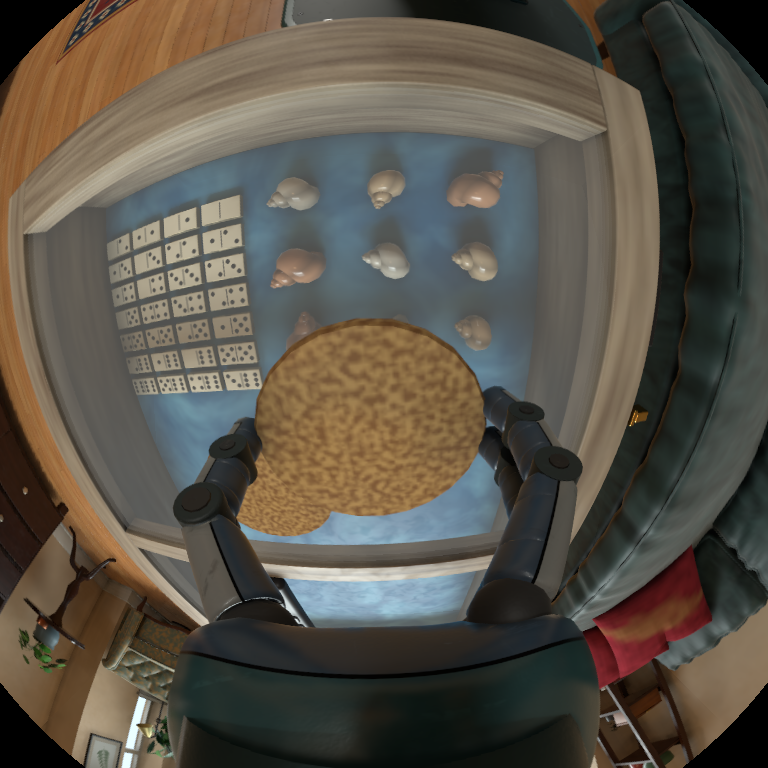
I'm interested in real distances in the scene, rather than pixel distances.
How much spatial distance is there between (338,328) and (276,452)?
0.189 feet

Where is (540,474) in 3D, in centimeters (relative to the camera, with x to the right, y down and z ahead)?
(4.0, 2.3, 6.5)

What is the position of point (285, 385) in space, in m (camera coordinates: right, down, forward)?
(-0.035, 0.001, 0.099)

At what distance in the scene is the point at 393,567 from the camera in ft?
0.755

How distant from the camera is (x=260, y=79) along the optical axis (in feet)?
0.277

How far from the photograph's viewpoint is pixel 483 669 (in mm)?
23

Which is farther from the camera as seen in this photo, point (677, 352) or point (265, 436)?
point (677, 352)

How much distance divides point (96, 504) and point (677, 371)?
0.904 meters

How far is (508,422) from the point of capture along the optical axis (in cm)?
9.4

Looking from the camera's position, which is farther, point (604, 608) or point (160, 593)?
point (160, 593)

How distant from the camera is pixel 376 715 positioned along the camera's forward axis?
0.017 metres

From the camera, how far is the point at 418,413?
10.8 cm

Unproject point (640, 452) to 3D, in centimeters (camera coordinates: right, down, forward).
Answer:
(52.2, 13.9, 42.4)

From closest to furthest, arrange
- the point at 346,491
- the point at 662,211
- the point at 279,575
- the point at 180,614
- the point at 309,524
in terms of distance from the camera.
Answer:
the point at 346,491 → the point at 309,524 → the point at 279,575 → the point at 662,211 → the point at 180,614

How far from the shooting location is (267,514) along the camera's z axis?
0.186 meters

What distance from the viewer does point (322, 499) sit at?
12.5cm

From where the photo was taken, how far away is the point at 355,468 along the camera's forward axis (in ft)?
0.385

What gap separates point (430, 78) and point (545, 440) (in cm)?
17.5

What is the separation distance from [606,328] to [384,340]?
0.515 ft

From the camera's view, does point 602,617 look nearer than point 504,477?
No

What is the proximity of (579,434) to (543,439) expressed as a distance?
151 millimetres

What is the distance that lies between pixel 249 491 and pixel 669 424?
606 mm

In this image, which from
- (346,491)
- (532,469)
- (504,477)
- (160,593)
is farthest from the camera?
(160,593)
